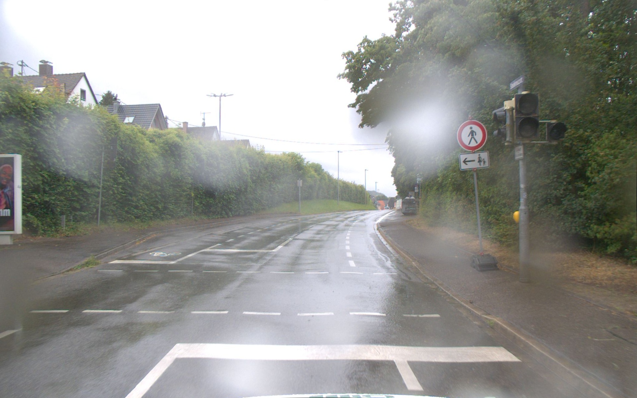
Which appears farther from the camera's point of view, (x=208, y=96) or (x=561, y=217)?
(x=208, y=96)

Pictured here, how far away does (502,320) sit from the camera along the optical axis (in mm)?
6525

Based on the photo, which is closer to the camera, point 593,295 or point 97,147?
point 593,295

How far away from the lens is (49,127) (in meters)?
16.0

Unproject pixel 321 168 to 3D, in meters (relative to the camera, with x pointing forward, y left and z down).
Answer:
(68.30, 0.30, -3.32)

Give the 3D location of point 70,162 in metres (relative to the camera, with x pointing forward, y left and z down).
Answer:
(17.51, 8.27, -1.05)

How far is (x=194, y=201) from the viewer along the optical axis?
99.1ft

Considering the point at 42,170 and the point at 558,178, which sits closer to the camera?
the point at 558,178

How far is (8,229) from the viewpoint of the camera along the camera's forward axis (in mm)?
13034

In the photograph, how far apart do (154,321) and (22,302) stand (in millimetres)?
2602

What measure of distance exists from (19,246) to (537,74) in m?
12.9

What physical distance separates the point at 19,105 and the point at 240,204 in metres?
23.7

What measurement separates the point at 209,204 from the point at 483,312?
2640 cm

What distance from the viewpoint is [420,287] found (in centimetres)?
1096

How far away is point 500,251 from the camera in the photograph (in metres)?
12.6

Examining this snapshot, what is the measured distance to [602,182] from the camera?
9.67 m

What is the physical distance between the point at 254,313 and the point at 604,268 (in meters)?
6.27

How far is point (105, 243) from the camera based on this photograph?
15861 mm

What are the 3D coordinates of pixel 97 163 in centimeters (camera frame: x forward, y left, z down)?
(1927, 815, -111)

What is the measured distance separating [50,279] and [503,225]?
32.5 feet

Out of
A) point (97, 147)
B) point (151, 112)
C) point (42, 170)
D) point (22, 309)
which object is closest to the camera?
point (22, 309)

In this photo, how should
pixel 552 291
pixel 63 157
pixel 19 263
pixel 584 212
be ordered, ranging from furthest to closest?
pixel 63 157, pixel 19 263, pixel 584 212, pixel 552 291

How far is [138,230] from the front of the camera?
22.3 meters
